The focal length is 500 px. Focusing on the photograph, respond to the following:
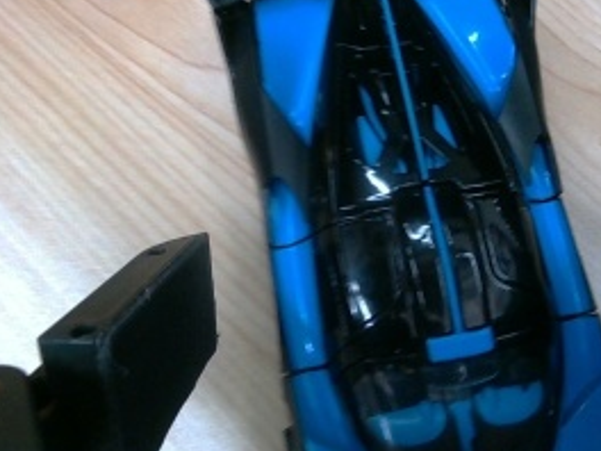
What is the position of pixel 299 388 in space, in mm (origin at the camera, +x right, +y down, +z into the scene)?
(0, 28, 87)

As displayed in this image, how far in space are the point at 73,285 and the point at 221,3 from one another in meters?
0.073

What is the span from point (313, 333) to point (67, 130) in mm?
85

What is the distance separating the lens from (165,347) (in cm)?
7.7

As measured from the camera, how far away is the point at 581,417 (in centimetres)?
8.4

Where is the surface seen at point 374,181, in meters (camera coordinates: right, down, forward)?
(0.015, -0.009, 0.095)

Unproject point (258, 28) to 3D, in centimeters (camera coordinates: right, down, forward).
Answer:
(-0.8, -3.9, 10.0)

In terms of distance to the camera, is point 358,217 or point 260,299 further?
point 260,299

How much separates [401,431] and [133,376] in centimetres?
4.7

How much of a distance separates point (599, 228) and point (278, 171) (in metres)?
0.084

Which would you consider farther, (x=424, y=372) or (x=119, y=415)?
(x=424, y=372)

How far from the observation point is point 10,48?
13.9 centimetres

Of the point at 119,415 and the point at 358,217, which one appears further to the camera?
the point at 358,217

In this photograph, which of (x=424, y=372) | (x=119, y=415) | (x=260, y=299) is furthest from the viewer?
(x=260, y=299)

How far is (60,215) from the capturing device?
12.8cm

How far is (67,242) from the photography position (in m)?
0.127

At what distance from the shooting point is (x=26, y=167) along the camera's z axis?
13.2 cm

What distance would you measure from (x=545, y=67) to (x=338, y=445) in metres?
0.110

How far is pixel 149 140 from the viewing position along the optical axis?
0.430 ft

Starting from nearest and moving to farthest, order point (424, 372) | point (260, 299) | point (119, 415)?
point (119, 415) → point (424, 372) → point (260, 299)

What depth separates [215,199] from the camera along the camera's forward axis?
0.415 ft

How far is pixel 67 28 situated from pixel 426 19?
9.6 centimetres

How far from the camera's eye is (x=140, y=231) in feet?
0.413
